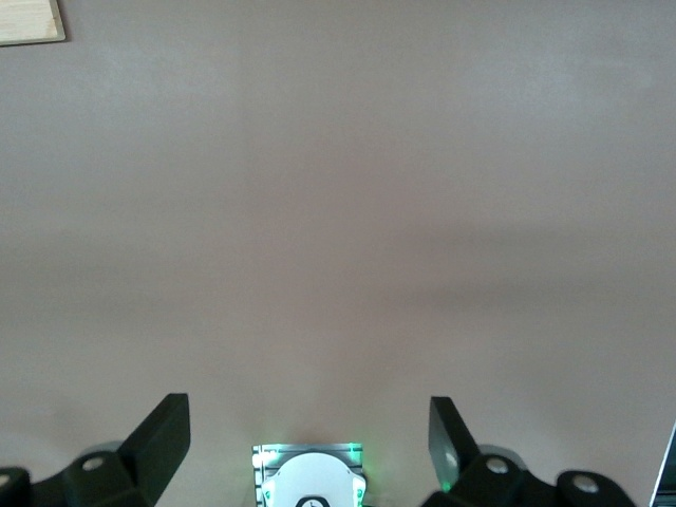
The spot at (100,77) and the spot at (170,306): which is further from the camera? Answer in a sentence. The spot at (170,306) is more distant.
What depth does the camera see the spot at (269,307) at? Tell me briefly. Close to 65.0 cm.
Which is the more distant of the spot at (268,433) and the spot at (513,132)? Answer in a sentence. The spot at (268,433) is further.
